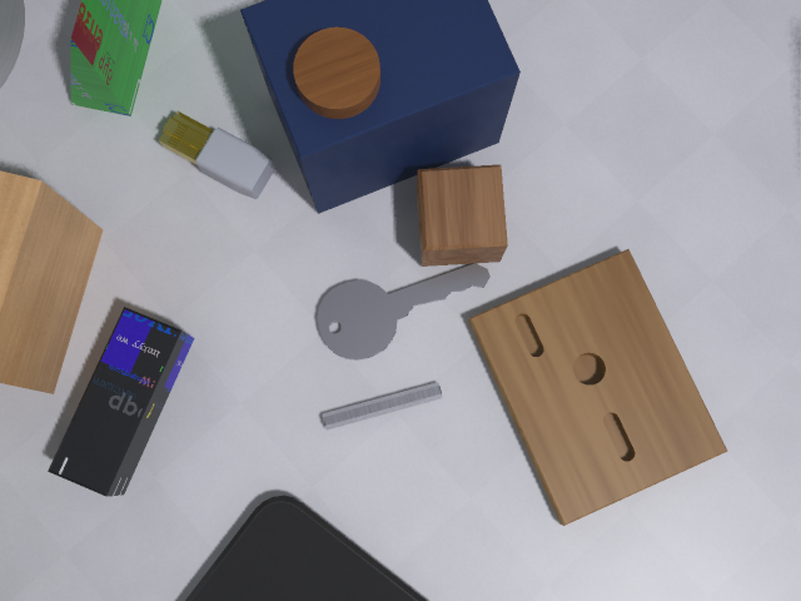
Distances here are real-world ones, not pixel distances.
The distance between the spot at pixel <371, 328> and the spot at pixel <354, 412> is 1.1 in.
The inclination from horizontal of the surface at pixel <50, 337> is 90°.
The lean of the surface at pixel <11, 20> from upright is 4°.
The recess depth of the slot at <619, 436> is 0.2 in.
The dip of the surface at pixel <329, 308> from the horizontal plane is 0°.
